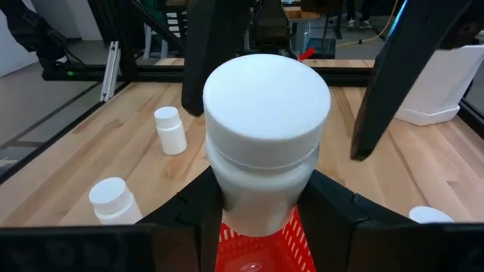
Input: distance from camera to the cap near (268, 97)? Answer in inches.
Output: Roughly 2.6 in.
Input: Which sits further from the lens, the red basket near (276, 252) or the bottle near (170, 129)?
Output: The bottle lies farther out.
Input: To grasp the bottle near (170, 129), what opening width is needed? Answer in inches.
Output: Approximately 1.6 in.
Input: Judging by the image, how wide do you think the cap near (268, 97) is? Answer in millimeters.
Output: Approximately 31 mm.
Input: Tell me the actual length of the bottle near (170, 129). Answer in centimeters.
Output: I'd guess 7.7 cm.
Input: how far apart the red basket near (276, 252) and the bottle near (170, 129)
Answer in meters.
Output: Approximately 0.227 m.
